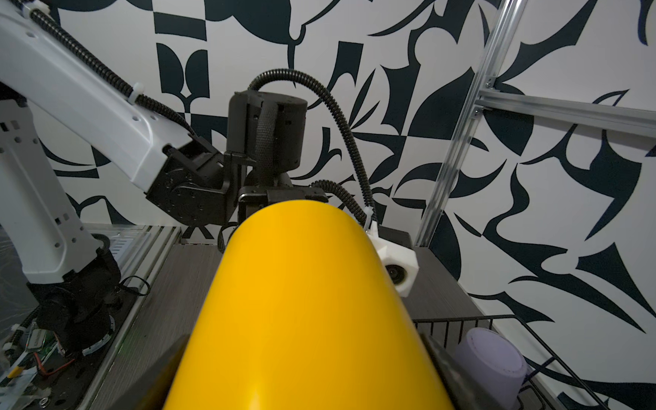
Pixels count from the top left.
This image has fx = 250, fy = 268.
is the camera less than 8.4 inches away from the point at (122, 288)
=> No.
What distance separates the point at (283, 213) from the camera, in inches? Answer in a sentence.
=> It's 4.0 inches away.
What's the camera depth reading for the point at (474, 351), in inches? Tell me briefly.
=> Somewhere near 12.3 inches.
what depth is the point at (437, 239) at
Measure in inches. Tell me briefly.
=> Looks like 31.2 inches.
What is the distance between the camera and the point at (418, 153), in inches? Answer in a sentence.
=> The camera is 28.0 inches from the point at (418, 153).
Along the viewing direction, how far away is the point at (271, 242), in inches? Answer in a sentence.
=> It's roughly 3.5 inches from the lens.
How far away does the point at (60, 330) sit from the point where this was shot, in inches? Tell me briefly.
=> About 12.0 inches.
